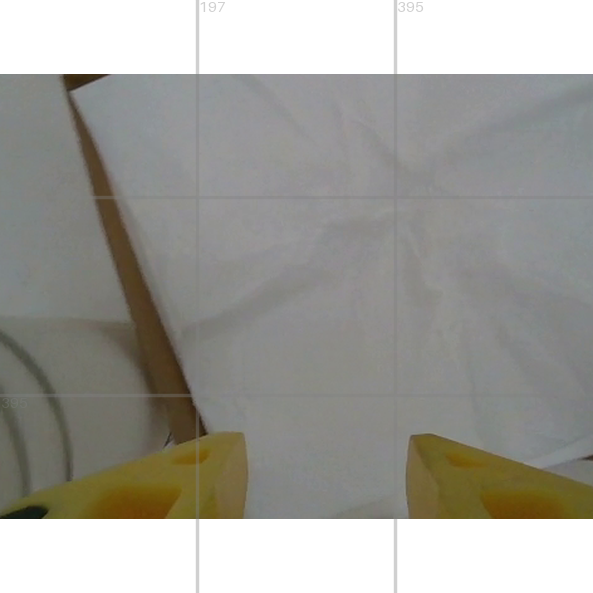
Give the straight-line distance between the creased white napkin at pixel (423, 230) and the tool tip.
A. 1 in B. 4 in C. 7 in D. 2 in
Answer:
B
